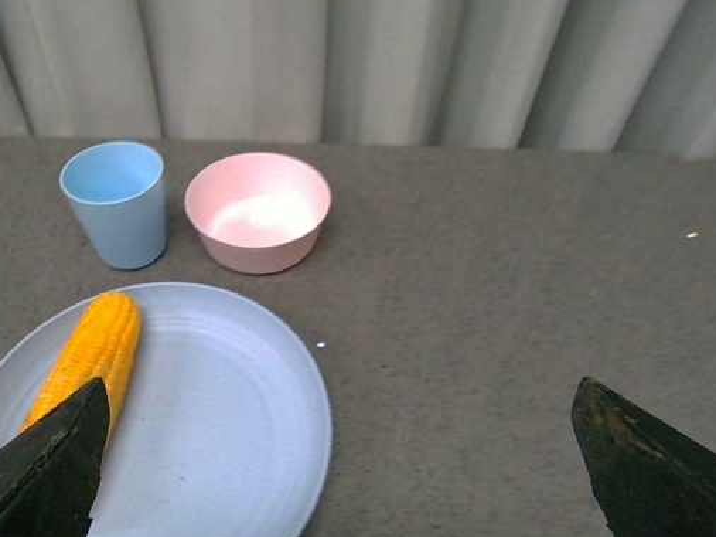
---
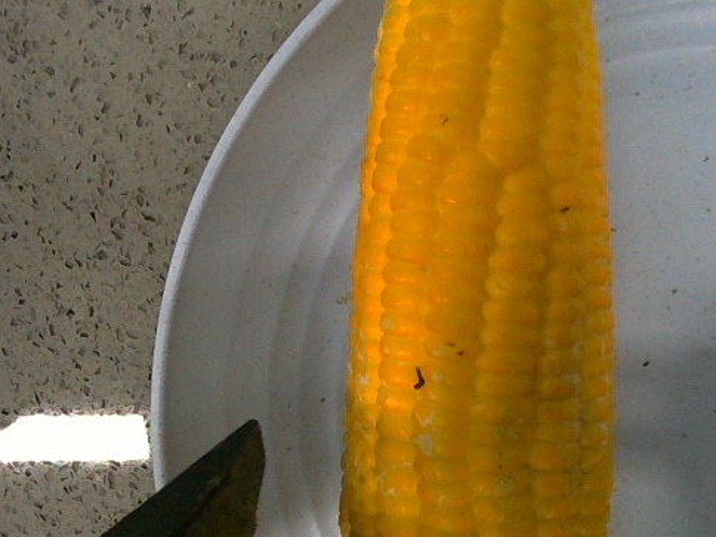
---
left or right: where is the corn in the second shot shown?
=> Right.
